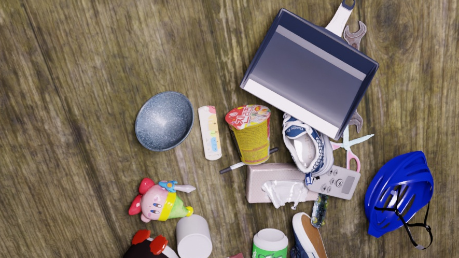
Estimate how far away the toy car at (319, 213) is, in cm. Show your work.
Edge pixels: (322, 194), (316, 228)
Real size ~ 8.8 cm
Size in the image = sqrt((322 - 316)**2 + (228 - 194)**2) = 35 px
Focal length ~ 480 px
Depth = focal length * real size / size in the image = 480 * 8.8 / 35 = 120.7 cm
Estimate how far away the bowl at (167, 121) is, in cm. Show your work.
Edge pixels: (164, 91), (164, 151)
Real size ~ 12.8 cm
Size in the image = 151 - 91 = 60 px
Depth = focal length * real size / size in the image = 480 * 12.8 / 60 = 102.4 cm
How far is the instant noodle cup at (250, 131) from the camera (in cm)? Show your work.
Edge pixels: (247, 104), (247, 165)
Real size ~ 13.6 cm
Size in the image = 165 - 104 = 61 px
Depth = focal length * real size / size in the image = 480 * 13.6 / 61 = 107.0 cm
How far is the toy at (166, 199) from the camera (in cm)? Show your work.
Edge pixels: (128, 210), (193, 211)
Real size ~ 15.1 cm
Size in the image = sqrt((193 - 128)**2 + (211 - 210)**2) = 65 px
Depth = focal length * real size / size in the image = 480 * 15.1 / 65 = 111.5 cm
